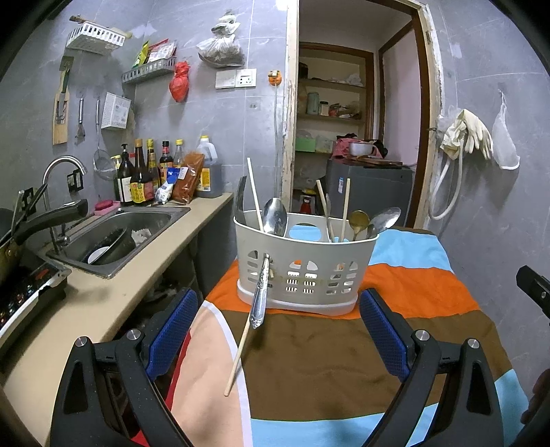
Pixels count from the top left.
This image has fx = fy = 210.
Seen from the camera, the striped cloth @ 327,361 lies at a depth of 0.21 m.
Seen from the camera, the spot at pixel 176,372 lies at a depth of 0.18 m.
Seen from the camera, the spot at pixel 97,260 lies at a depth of 0.39 m.
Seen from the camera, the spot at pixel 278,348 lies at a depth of 0.23 m.
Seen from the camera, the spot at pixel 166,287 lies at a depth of 0.80 m.
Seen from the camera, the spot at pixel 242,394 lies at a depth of 0.17 m.
